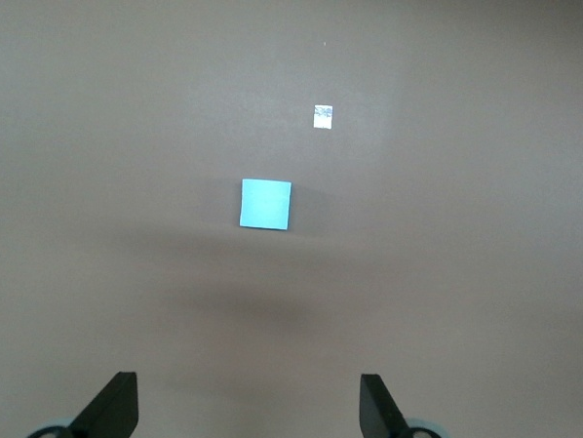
fingertips to the blue block, forward component along the gripper's pointing direction only in cm? Digits only. 35
How far vertically does the blue block sit from the gripper's forward line, in the gripper's own frame in cm? up: 8
